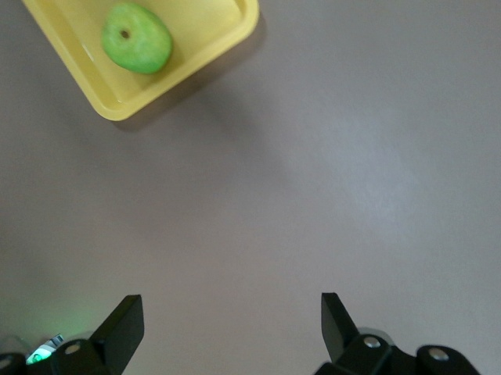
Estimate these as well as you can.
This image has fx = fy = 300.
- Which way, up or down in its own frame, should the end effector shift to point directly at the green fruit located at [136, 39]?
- Up
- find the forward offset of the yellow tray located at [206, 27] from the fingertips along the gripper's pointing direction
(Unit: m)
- 0.267 m
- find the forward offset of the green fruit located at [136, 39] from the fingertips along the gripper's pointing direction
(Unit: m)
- 0.211 m
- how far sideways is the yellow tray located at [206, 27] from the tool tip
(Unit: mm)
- 48 mm left
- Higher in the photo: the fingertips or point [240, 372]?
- The fingertips
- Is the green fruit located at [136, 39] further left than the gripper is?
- Yep
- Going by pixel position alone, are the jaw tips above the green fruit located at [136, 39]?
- Nope
